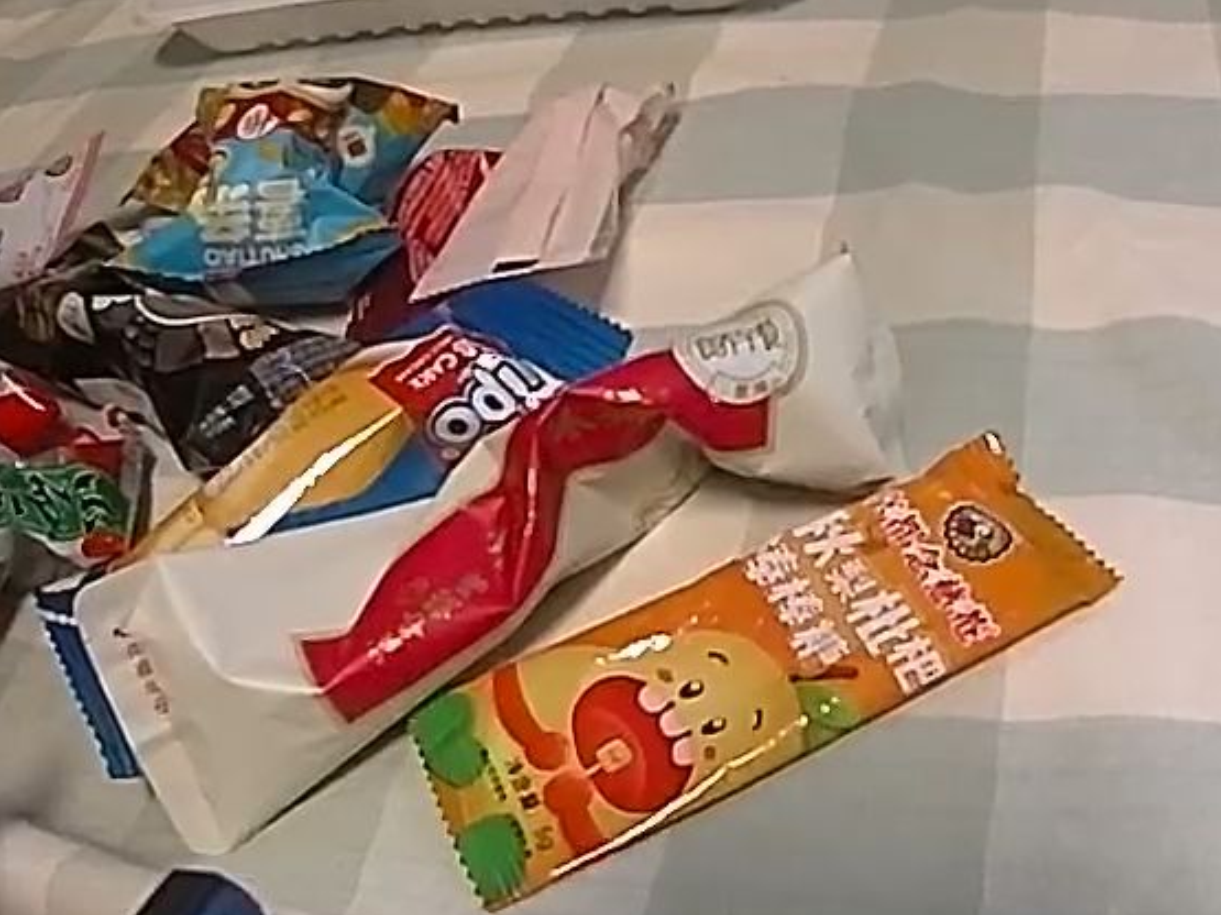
Prompt: What is the real-world size of the orange packet at its longest, in mm? No need to be exact.
Response: 128 mm.

Prompt: Camera distance of the orange packet, in mm? No need to be exact.
Response: 239 mm.

